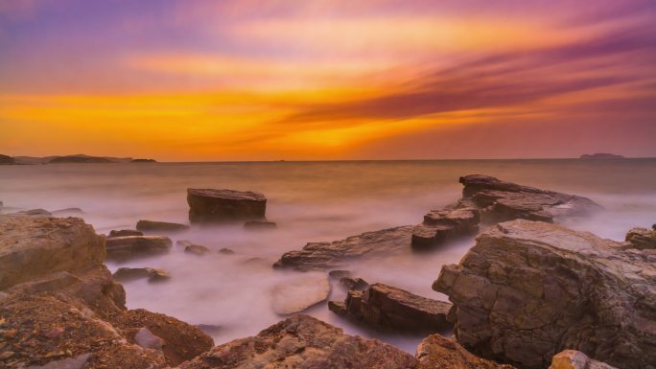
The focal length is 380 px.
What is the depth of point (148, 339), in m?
4.37
